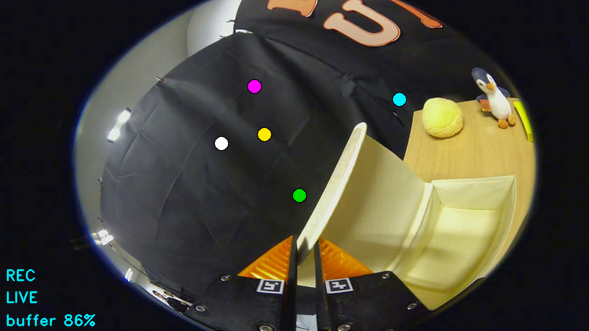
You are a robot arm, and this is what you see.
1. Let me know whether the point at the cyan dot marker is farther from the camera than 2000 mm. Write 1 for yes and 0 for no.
0
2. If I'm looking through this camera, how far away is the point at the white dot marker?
about 633 mm
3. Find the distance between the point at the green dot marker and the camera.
about 721 mm
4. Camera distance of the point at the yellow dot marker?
about 695 mm
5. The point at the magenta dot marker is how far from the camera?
about 695 mm
